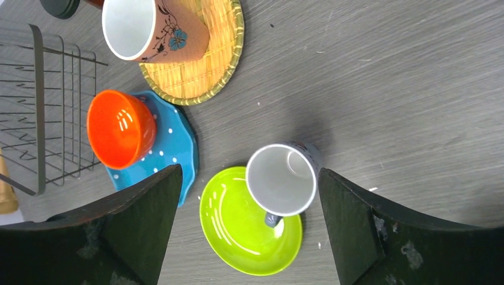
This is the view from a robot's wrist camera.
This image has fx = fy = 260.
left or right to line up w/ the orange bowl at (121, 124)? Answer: left
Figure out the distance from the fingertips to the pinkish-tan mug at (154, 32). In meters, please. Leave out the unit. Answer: 0.183
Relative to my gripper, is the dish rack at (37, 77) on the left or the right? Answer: left
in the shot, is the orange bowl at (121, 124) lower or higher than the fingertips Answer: Higher
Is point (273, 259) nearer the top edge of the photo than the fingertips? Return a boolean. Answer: False
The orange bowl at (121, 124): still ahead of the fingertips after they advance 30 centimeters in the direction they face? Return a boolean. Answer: False
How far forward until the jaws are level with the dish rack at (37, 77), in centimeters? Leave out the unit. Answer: 19.9
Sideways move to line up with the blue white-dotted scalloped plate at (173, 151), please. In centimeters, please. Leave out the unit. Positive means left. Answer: 11.8
